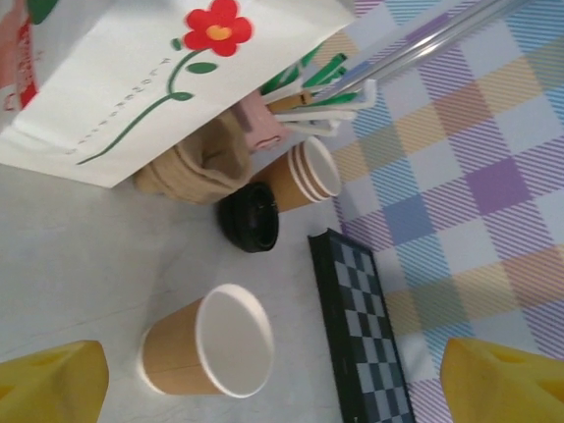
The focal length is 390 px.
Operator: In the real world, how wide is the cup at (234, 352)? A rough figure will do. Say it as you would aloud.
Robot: Eight centimetres.
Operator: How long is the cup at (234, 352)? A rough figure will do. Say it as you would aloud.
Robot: Eleven centimetres.
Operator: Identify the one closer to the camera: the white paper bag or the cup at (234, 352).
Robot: The white paper bag.
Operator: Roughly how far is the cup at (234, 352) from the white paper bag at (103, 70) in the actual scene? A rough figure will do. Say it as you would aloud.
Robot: Twenty-four centimetres.
